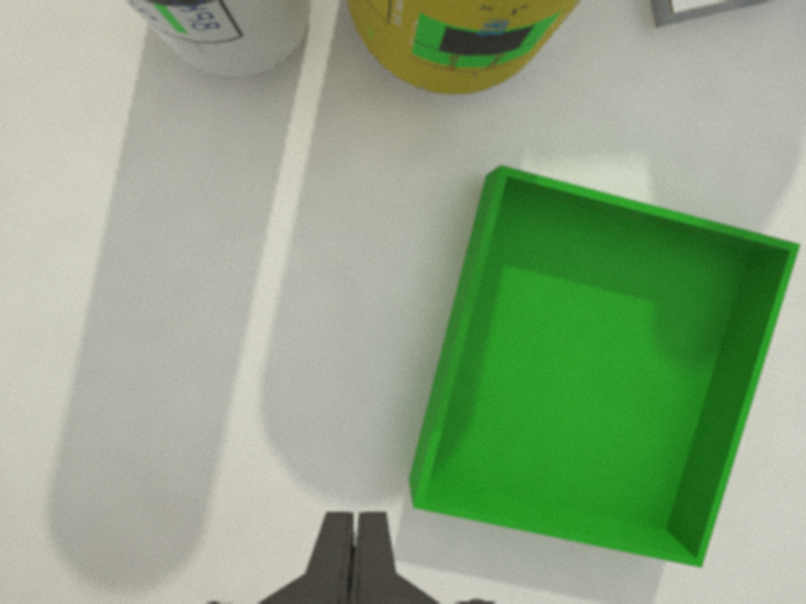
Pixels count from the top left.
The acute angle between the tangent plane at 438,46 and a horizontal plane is 90°.
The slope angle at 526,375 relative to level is 0°.
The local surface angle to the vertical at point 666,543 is 0°.
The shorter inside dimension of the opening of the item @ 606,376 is 10.0 cm.
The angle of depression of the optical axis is 84°.
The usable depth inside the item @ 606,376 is 2.0 cm.
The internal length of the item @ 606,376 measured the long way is 11.2 cm.
